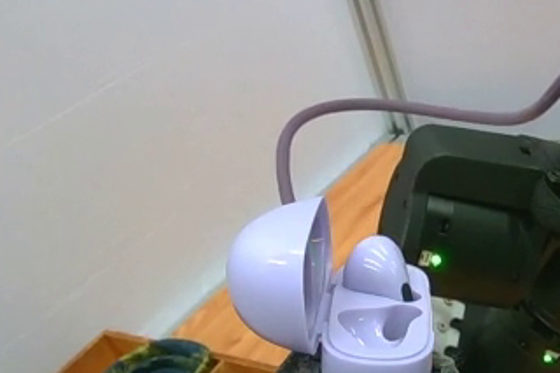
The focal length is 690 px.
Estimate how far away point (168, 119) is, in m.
0.725
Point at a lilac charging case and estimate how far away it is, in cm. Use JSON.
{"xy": [291, 300], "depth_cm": 11.6}
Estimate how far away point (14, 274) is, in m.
0.618
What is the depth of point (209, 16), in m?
0.748
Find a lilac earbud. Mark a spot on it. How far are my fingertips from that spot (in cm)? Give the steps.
Where the fingertips would meet: pixel (374, 366), depth: about 14.9 cm
Lilac earbud: pixel (373, 270), depth: about 13.7 cm
Ahead = object depth - fingertip depth = 13.7 - 14.9 = -1.2 cm
Right of the fingertips: about 0.0 cm
Down from the fingertips: about -2.1 cm
Distance = sqrt(ahead^2 + right^2 + down^2) = sqrt((-1.2)^2 + 0.0^2 + (-2.1)^2) = 2.4 cm
